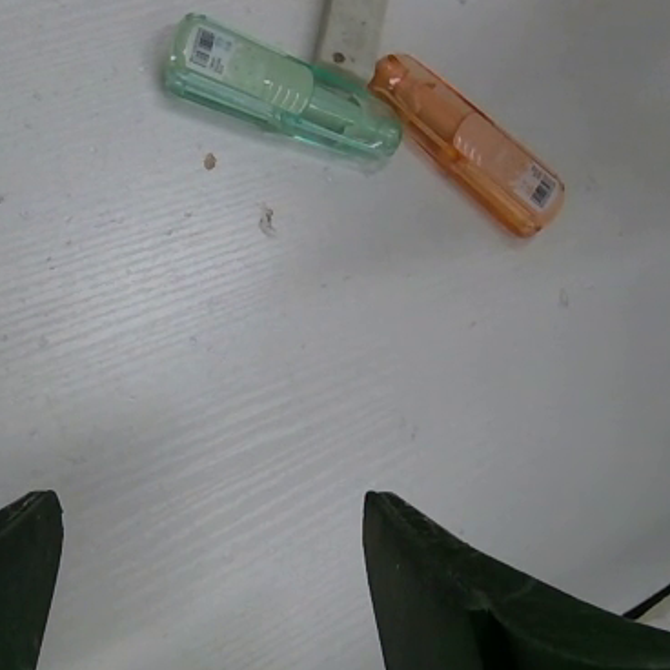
After a horizontal mirror of the image, is the orange stick at x=466, y=142 found to the right or left of the green stick at x=279, y=91? -> left
Which way would a fan aimed from the green stick at x=279, y=91 at the orange stick at x=466, y=142 push the air, right or left as seen by the camera? -> right
